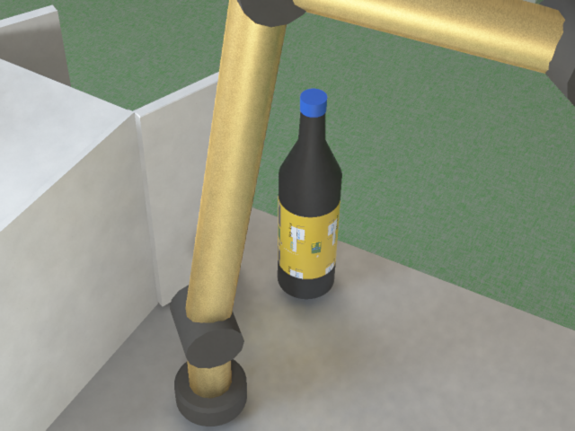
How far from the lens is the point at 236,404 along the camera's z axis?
109.4 cm

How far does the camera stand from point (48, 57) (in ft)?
3.88

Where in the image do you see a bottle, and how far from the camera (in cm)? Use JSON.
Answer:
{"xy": [309, 206], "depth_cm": 112.5}

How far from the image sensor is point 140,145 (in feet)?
3.42

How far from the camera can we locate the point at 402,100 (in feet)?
8.99

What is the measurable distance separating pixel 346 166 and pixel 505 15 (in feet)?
5.96

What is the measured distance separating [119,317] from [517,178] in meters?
1.60

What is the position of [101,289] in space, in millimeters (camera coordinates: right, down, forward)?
(-212, 84, 1091)

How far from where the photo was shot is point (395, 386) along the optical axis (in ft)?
3.77

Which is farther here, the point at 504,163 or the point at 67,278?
the point at 504,163

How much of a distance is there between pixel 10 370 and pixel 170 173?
277mm

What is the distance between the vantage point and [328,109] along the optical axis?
270.4 centimetres

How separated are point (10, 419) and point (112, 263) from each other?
0.664ft

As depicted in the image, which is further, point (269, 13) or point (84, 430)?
point (84, 430)

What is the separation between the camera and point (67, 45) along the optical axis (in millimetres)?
2908

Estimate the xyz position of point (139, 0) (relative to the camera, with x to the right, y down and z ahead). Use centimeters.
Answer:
(-47.7, -69.5, 309.1)

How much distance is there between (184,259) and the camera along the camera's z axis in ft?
3.94

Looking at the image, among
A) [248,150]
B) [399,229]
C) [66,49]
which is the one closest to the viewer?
[248,150]
